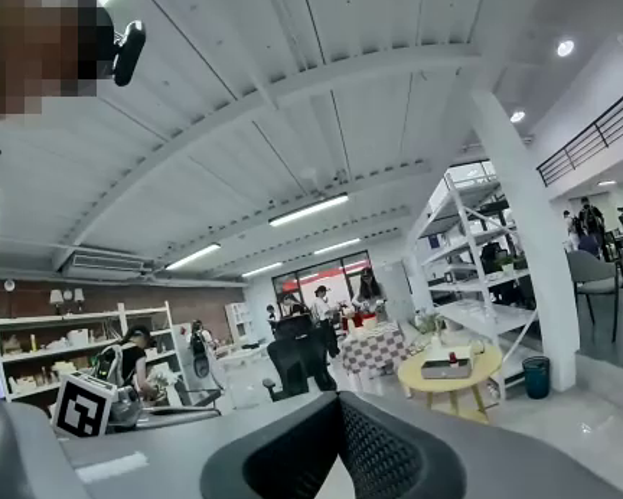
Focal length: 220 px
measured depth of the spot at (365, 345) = 206.2 centimetres
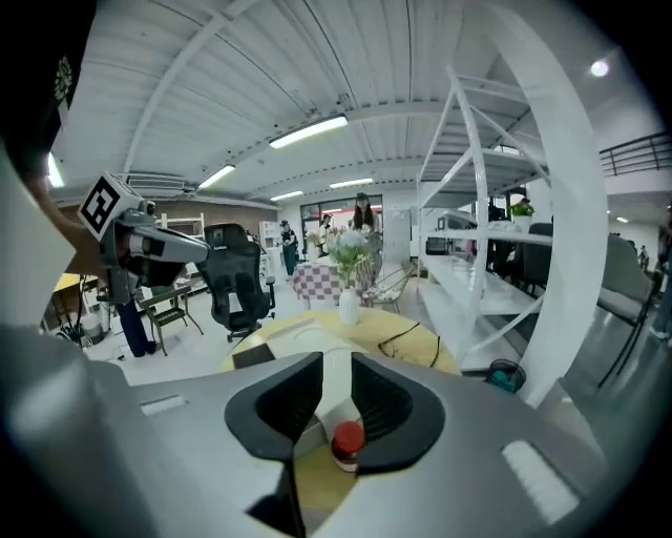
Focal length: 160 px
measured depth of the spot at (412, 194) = 463.2 centimetres
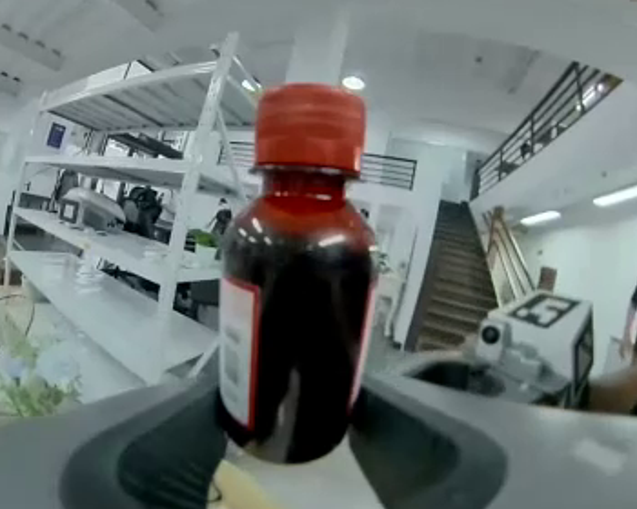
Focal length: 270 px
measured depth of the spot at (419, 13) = 120.8 centimetres
